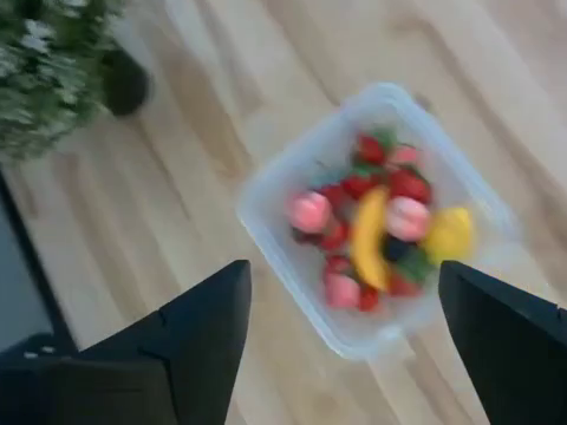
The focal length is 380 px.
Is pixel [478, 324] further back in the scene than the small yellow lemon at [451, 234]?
No.
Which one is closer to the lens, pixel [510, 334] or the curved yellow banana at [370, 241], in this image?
Pixel [510, 334].
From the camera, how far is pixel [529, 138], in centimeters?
34.4 cm.
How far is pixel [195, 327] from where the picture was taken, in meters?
0.068 m.
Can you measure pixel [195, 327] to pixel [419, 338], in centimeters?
32.0 cm.
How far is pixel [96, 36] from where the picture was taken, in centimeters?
30.1 cm.
